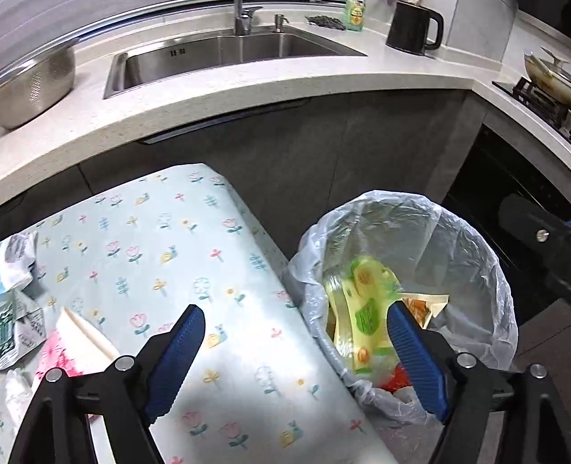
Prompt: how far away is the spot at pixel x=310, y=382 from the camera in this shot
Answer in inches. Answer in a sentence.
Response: The camera depth at the spot at pixel x=310, y=382 is 7.5 in.

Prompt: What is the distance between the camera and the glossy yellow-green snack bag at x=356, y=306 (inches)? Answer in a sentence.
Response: The depth of the glossy yellow-green snack bag at x=356, y=306 is 10.6 in.

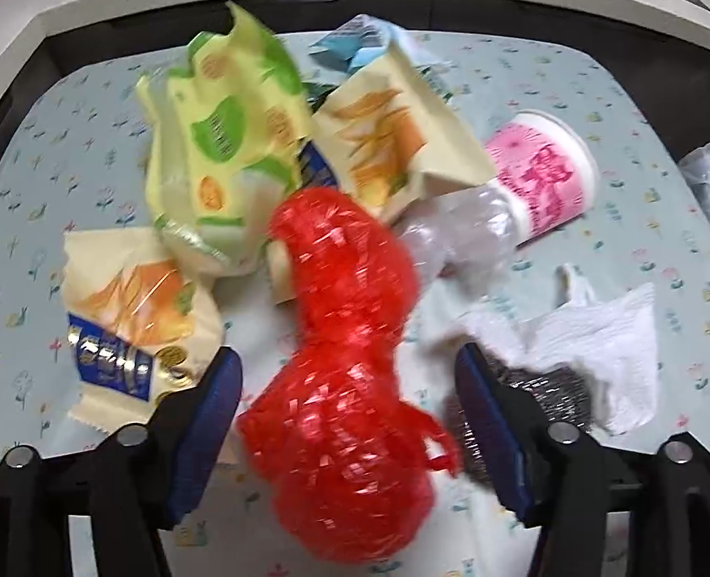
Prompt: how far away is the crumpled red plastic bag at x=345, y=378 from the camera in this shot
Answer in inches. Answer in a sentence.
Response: The camera depth at the crumpled red plastic bag at x=345, y=378 is 6.2 in.

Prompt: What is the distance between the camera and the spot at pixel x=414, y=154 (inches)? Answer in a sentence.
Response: The depth of the spot at pixel x=414, y=154 is 7.5 in.

